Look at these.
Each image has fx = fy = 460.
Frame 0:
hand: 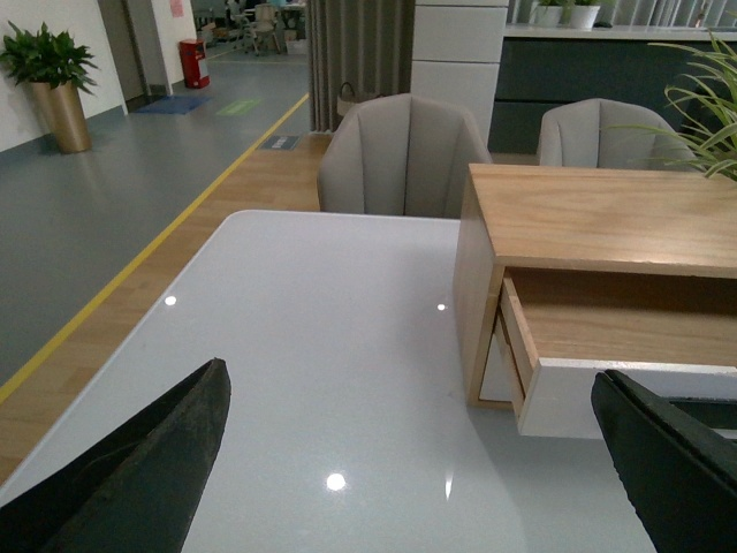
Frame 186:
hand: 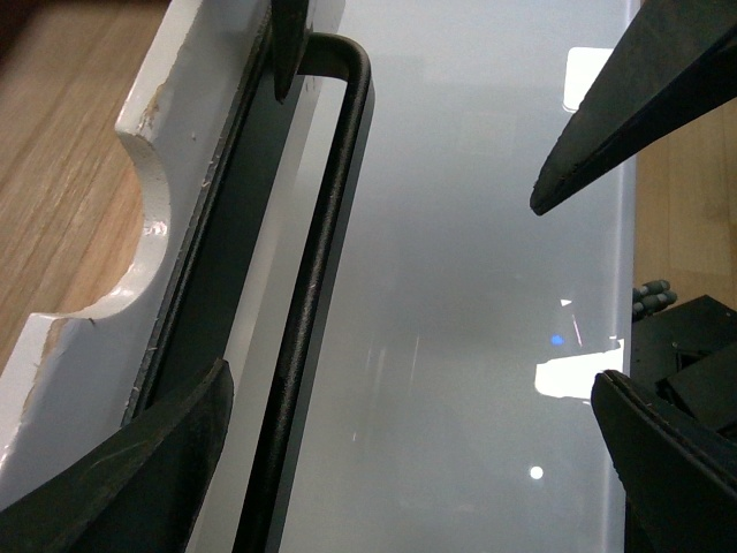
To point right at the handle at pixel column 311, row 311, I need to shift 2.2 centimeters to the left and 0.9 centimeters up.
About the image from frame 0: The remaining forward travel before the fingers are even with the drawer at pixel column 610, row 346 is 26.8 centimeters.
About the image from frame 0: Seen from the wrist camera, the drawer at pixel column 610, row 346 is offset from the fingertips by 22.2 centimeters to the right.
